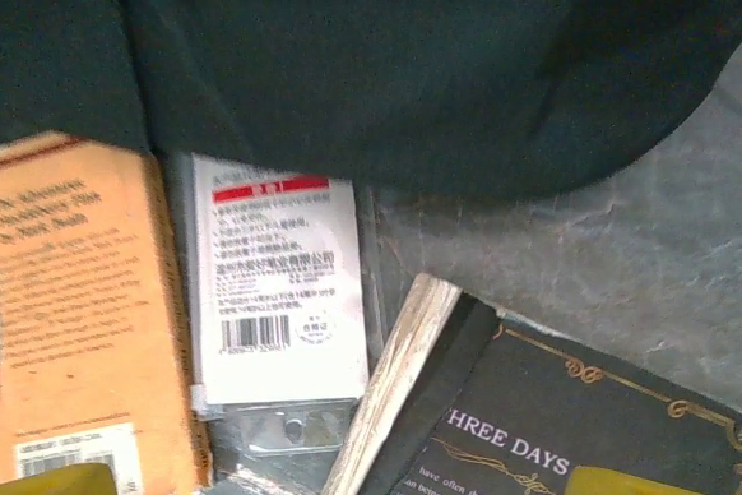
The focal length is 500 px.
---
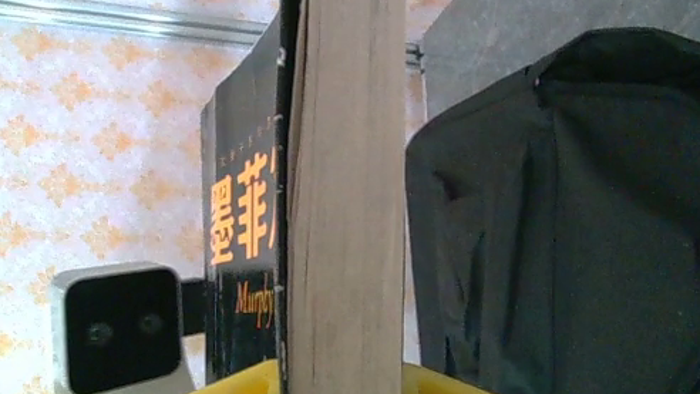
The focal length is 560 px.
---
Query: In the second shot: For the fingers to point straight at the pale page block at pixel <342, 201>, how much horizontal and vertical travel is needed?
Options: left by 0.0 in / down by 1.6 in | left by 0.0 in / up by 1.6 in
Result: left by 0.0 in / up by 1.6 in
